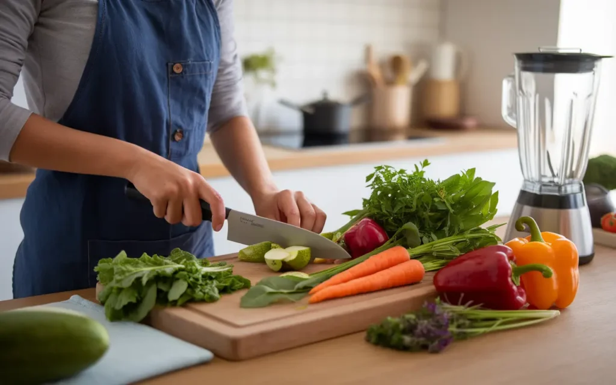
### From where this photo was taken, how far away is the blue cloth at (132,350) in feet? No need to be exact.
4 ft

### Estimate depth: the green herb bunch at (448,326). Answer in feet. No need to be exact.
4 ft

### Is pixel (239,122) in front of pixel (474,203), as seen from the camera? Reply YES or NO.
NO

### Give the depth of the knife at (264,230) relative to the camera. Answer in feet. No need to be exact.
5 ft

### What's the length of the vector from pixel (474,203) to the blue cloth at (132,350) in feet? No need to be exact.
2 ft

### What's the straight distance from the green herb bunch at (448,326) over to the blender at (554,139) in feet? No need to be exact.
2 ft

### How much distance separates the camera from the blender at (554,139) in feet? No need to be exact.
6 ft

